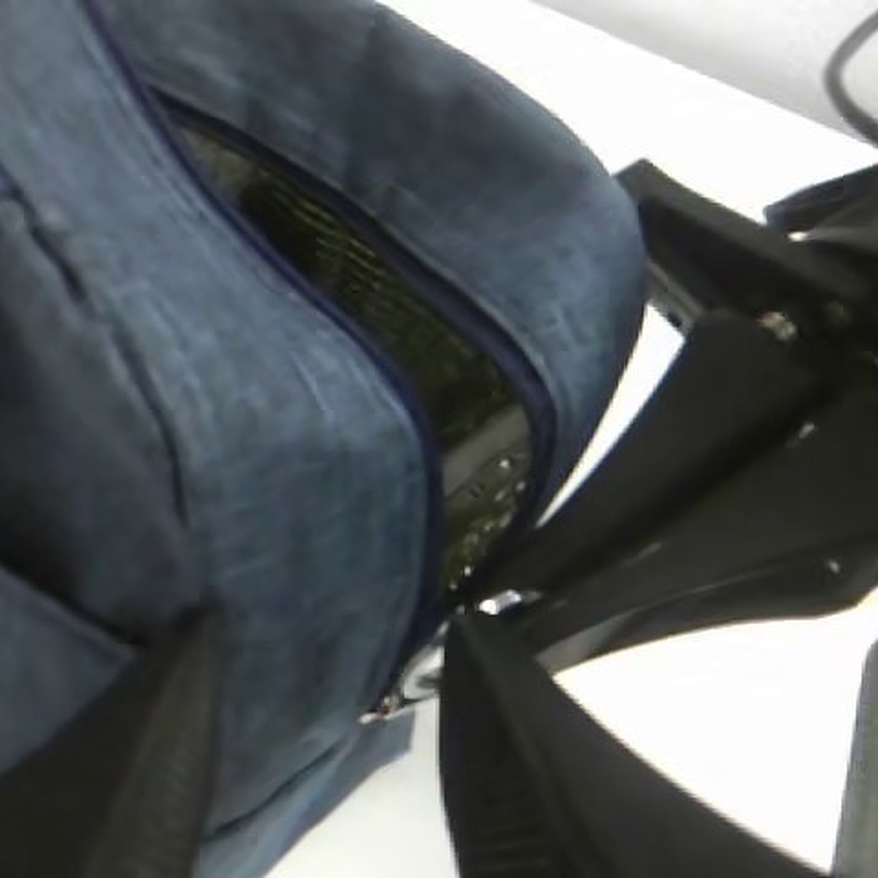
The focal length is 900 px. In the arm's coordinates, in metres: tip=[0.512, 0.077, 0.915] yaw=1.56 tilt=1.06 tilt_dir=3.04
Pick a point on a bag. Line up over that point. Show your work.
Bag: pixel (152, 310)
Where the gripper would land: (308, 734)
Error right in the image ~ -0.029 m
Error up in the image ~ 0.034 m
Image right, in the arm's axes = (cos(yaw), sin(yaw)) = (cos(1.56), sin(1.56)) = (0.011, 1.000)
Image up, in the arm's axes = (-sin(yaw), cos(yaw)) = (-1.000, 0.011)
Move = error right * image right + error up * image up = -0.029 * (0.011, 1.000) + 0.034 * (-1.000, 0.011) = (-0.034, -0.029) m
Goal = tip + move = (0.512, 0.077) + (-0.034, -0.029) = (0.478, 0.048) m
Distance to move = sqrt((-0.034)**2 + (-0.029)**2) = 0.045 m
Lined up already (within 0.02 m)? 0.045 >= 0.02, so no
